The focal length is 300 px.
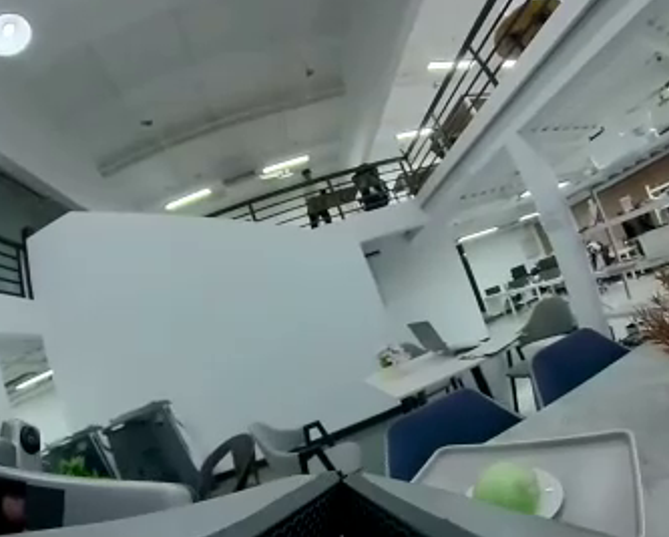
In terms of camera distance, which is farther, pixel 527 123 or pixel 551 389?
pixel 527 123

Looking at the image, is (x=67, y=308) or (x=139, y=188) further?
(x=139, y=188)

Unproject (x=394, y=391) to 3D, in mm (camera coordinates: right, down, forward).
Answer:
(271, 542, 1264)

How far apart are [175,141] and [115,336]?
4314 millimetres

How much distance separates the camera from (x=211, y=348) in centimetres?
284.4

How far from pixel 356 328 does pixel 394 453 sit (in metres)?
2.51

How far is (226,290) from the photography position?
3027 mm

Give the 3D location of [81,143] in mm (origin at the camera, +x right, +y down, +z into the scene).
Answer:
(-4555, -2446, 4611)

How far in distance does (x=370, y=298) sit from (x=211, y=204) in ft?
17.34

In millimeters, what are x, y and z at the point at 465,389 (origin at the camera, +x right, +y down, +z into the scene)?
(358, 320, 741)

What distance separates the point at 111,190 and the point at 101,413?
5.10 m

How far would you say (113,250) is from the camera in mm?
2968

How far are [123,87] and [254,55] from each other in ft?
7.10

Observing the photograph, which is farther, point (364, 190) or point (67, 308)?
point (364, 190)

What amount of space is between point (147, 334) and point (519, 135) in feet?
14.13

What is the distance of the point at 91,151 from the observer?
15.996ft

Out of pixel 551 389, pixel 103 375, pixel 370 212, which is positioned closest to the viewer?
pixel 551 389

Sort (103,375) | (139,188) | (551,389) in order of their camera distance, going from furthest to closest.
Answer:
(139,188)
(103,375)
(551,389)

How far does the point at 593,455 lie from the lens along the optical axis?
1.083ft

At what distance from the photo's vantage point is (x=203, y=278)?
303.0 cm

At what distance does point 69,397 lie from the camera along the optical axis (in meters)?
2.49

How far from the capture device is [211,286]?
118.84 inches

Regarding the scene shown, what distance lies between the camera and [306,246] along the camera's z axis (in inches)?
129.74
